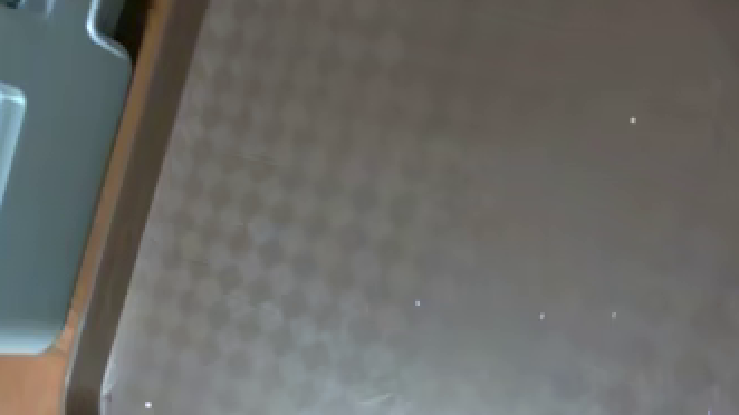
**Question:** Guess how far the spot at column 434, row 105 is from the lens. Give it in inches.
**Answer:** Close to 11.8 in.

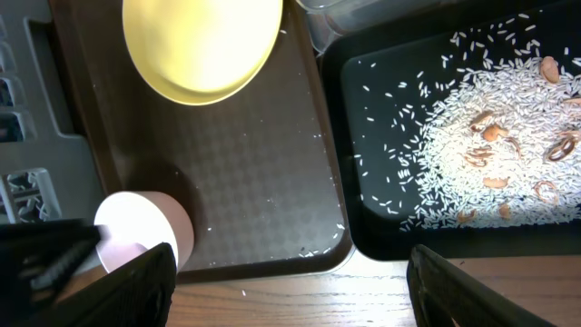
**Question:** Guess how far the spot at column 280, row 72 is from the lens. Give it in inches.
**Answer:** Close to 11.4 in.

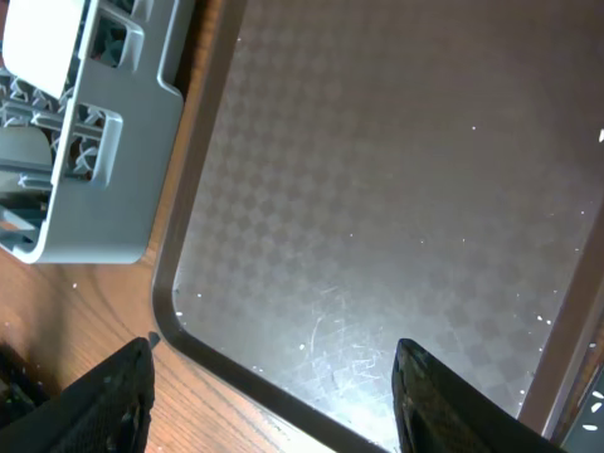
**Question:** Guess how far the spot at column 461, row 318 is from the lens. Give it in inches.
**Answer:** Close to 10.1 in.

